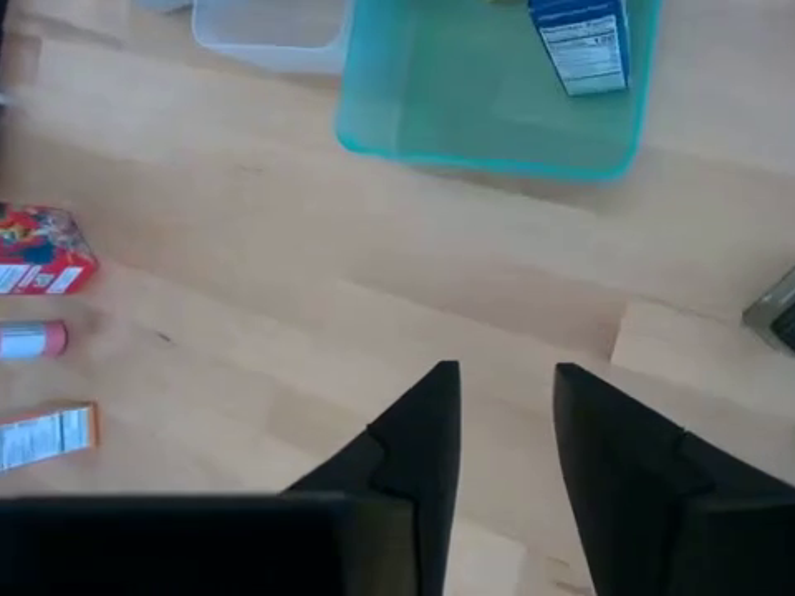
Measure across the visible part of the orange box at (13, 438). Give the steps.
Real span ≈ 4.5 cm
Edges: (8, 412), (19, 466)
Span in the image = √((19 − 8)² + (466 − 412)²) = 55 px
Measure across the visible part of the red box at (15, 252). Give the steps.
Real span ≈ 7.6 cm
Edges: (15, 207), (15, 293)
Span in the image = 293 − 207 = 86 px
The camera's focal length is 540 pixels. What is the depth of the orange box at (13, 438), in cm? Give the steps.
Distance = focal length × real span / span in the image = 540 × 4.5 / 55 = 44.2 cm
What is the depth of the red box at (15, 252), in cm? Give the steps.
Distance = focal length × real span / span in the image = 540 × 7.6 / 86 = 47.7 cm
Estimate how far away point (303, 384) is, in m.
0.43
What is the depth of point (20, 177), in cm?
53.7
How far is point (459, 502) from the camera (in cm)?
38.7
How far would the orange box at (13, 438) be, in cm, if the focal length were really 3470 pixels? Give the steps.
Distance = focal length × real span / span in the image = 3470 × 4.5 / 55 = 283.9 cm
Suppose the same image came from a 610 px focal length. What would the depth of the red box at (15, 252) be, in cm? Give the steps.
Distance = focal length × real span / span in the image = 610 × 7.6 / 86 = 53.9 cm
